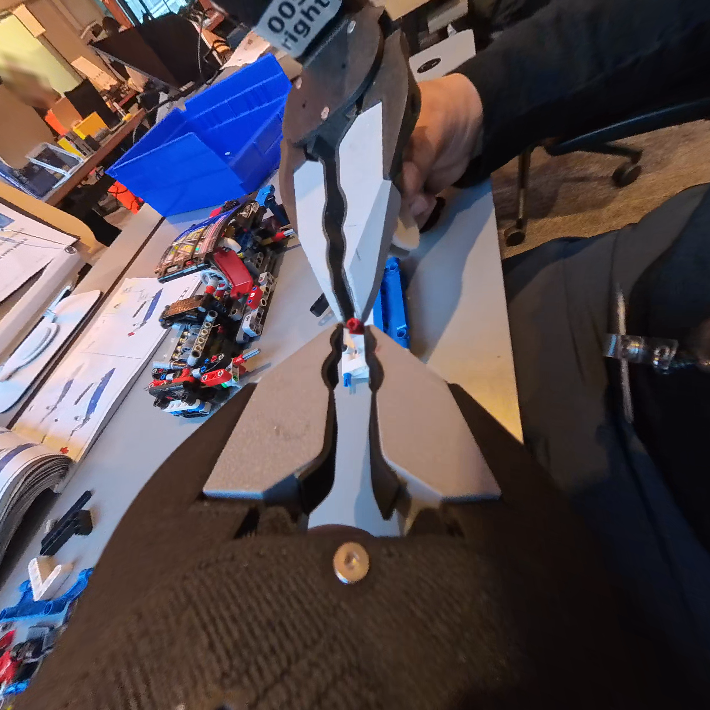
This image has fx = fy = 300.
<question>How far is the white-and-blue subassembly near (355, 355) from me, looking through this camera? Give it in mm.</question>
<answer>~200 millimeters</answer>
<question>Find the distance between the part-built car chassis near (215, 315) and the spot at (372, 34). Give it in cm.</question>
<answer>~20.9 centimeters</answer>
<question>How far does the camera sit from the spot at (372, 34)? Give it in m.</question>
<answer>~0.142 meters</answer>
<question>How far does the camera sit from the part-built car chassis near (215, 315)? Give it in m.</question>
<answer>~0.256 meters</answer>
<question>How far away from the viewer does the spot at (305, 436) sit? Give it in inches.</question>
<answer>~3.0 inches</answer>
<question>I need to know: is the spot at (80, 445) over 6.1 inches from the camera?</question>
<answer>yes</answer>
